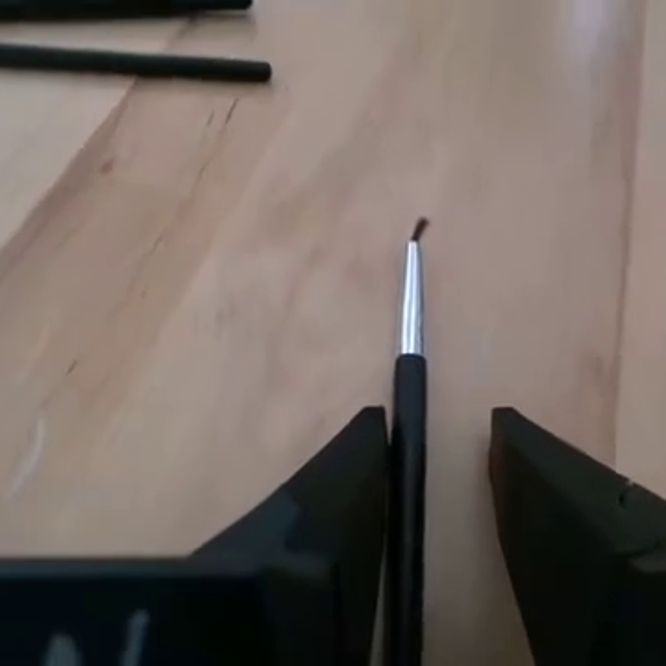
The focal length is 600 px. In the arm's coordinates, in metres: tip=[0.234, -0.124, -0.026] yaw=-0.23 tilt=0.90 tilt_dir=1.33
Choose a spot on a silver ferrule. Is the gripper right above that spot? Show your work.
Silver ferrule: pixel (413, 296)
Going straight down, the gripper lands at: (439, 442)
Offset right in the image ≈ -0.005 m
Offset up in the image ≈ 0.021 m
Image right, in the arm's axes = (cos(yaw), sin(yaw)) = (cos(-0.23), sin(-0.23)) = (0.974, -0.228)
Image up, in the arm's axes = (-sin(yaw), cos(yaw)) = (0.228, 0.974)
Move = offset right * image right + offset up * image up = -0.005 * (0.974, -0.228) + 0.021 * (0.228, 0.974) = (0.000, 0.022) m
Goal = tip + move = (0.234, -0.124) + (0.000, 0.022) = (0.234, -0.102) m
Length of the move = sqrt(0.000^2 + 0.022^2) = 0.022 m
Lined up (within 0.02 m)? 0.022 >= 0.02, so no
